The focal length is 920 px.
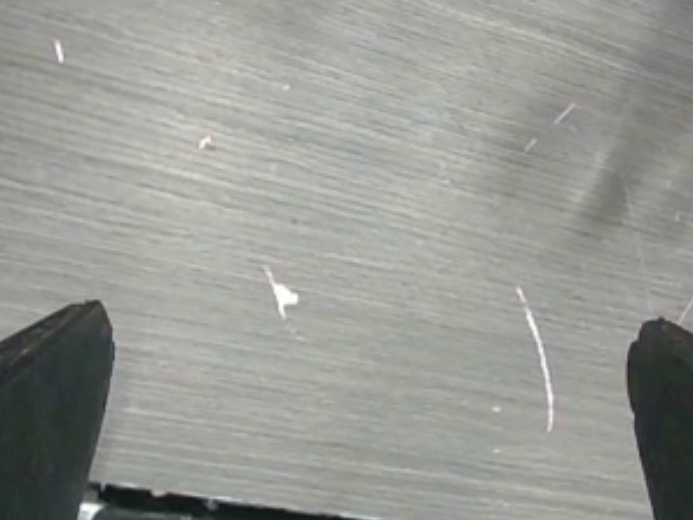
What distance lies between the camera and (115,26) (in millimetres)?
299

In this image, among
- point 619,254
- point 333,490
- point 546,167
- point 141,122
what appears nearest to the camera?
point 141,122

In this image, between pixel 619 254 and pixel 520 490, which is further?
pixel 520 490

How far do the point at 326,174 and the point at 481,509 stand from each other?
0.609ft

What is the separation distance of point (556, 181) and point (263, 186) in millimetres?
115

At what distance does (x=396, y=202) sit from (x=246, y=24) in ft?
0.29

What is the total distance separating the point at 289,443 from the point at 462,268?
0.340ft

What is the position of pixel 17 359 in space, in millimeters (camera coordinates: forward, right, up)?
(118, -41, -12)

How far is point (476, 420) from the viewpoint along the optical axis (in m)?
0.40

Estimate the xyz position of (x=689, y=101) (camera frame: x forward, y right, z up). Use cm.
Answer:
(35.4, 13.6, 6.2)

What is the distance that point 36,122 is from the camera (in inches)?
12.14

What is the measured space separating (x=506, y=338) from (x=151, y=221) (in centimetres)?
15.5

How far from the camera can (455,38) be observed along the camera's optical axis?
324 mm

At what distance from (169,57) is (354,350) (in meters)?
0.14

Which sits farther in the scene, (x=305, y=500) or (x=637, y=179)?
(x=305, y=500)

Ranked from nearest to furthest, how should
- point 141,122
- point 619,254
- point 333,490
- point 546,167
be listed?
point 141,122 < point 546,167 < point 619,254 < point 333,490

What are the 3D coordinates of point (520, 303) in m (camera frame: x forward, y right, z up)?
(0.380, 0.073, -0.018)

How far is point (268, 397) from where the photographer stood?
1.232ft

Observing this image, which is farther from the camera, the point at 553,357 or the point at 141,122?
the point at 553,357

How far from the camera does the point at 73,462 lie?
134 mm

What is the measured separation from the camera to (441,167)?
345 millimetres

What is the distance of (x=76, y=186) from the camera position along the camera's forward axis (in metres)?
0.32

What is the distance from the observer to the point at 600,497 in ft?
1.44
